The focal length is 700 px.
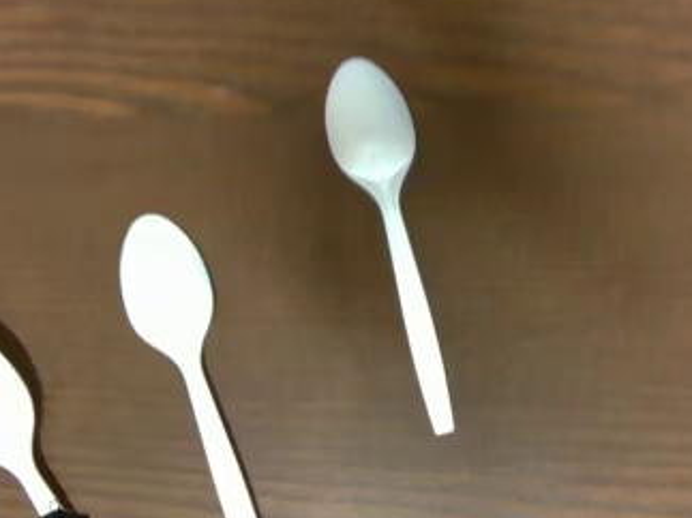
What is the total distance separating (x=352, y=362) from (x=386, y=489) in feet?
0.178

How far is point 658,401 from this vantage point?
10.89 inches

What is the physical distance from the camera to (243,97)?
321 millimetres

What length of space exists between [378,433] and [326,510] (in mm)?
38

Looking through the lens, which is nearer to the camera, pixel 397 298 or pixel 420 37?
pixel 397 298

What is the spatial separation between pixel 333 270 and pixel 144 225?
0.278ft

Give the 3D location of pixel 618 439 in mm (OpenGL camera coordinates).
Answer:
(113, -75, -276)

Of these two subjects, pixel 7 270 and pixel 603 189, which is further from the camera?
pixel 7 270

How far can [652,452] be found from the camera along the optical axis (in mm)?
273

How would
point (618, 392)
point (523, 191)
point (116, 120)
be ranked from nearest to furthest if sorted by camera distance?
point (618, 392) → point (523, 191) → point (116, 120)

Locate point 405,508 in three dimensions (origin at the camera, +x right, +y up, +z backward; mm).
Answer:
(25, -103, -280)

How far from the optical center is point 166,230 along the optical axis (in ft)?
1.024

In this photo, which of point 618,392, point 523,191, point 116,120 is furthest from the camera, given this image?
point 116,120

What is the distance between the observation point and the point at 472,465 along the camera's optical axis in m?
0.280

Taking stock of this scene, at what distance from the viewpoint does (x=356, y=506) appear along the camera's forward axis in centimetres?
28.3

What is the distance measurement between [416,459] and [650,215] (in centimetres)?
14.5

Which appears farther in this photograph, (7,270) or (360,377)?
(7,270)

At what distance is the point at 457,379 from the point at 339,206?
0.297 feet

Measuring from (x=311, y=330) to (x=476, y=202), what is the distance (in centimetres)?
9.0

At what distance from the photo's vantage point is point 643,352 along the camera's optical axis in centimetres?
28.1

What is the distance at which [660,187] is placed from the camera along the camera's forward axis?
0.963ft

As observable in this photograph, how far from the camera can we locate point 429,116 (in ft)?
1.018

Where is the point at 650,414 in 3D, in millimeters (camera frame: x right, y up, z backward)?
(127, -65, -276)
